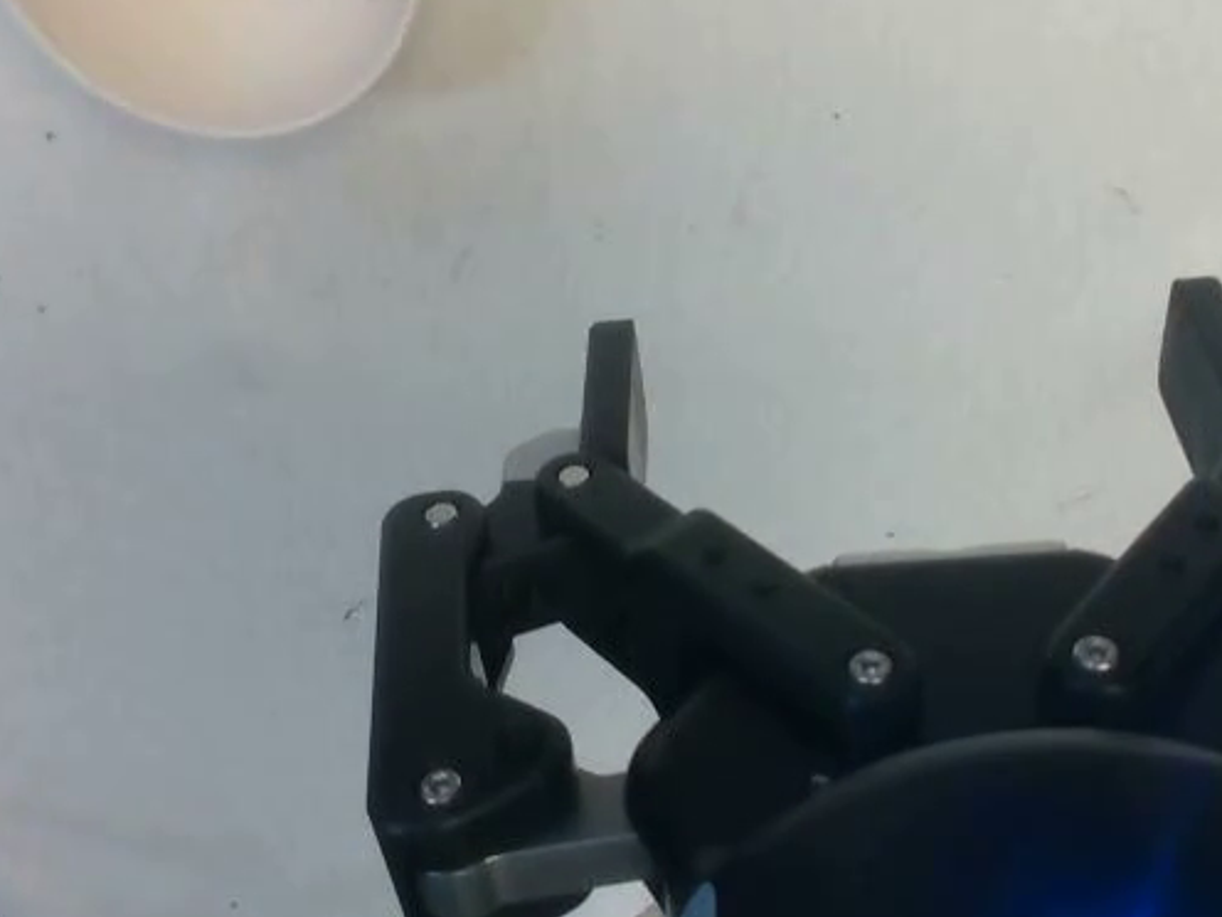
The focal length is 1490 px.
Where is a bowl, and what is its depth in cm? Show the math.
Location: (208, 13)
Opposite edges: (33, 34), (405, 34)
Apparent span = 405 - 33 = 372 px
Physical span ≈ 10.3 cm
Depth = focal length · physical span / apparent span = 1490 · 10.3 / 372 = 41.3 cm
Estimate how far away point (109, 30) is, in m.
0.436
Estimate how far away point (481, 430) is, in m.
0.574
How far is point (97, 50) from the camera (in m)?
0.432
